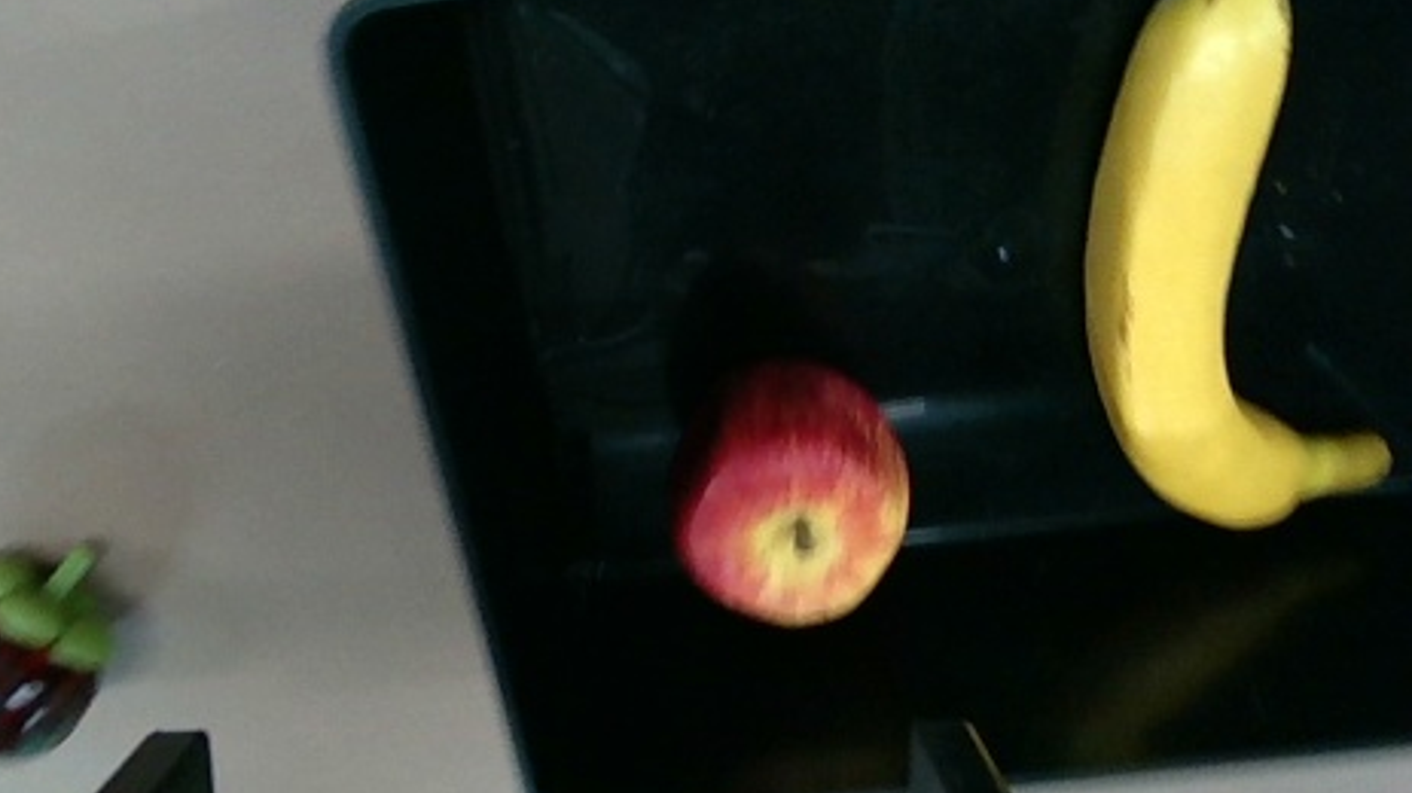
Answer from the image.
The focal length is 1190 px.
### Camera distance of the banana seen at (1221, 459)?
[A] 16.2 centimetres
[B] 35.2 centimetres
[B] 35.2 centimetres

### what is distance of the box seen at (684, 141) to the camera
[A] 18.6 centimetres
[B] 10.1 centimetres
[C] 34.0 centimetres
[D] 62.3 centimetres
[C] 34.0 centimetres

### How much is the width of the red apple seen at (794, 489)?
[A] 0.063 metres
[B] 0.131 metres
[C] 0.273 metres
[A] 0.063 metres

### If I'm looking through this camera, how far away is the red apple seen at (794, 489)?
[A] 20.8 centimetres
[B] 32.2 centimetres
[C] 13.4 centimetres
[B] 32.2 centimetres

